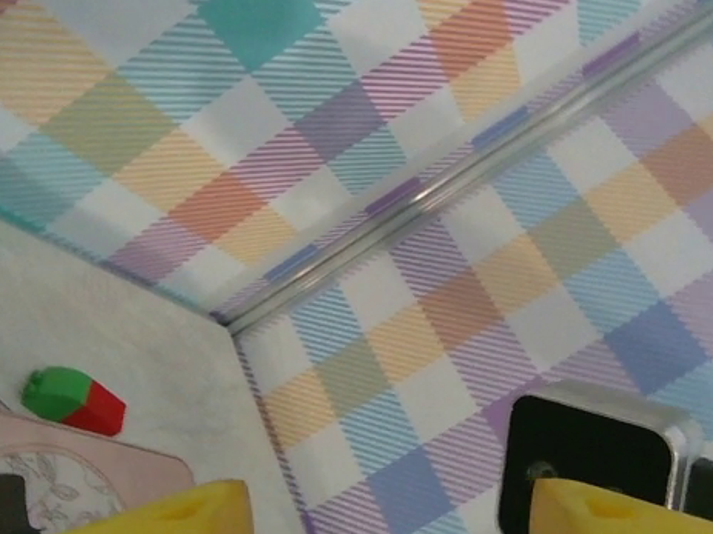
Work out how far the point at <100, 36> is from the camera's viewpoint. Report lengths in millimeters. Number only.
500
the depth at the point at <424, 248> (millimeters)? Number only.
860
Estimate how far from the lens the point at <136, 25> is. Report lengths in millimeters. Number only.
506
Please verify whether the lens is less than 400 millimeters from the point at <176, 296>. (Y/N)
N
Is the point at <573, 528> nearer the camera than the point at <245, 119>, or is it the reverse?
point at <573, 528>
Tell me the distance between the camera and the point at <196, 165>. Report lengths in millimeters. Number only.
653
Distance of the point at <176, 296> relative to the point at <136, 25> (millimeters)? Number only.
394
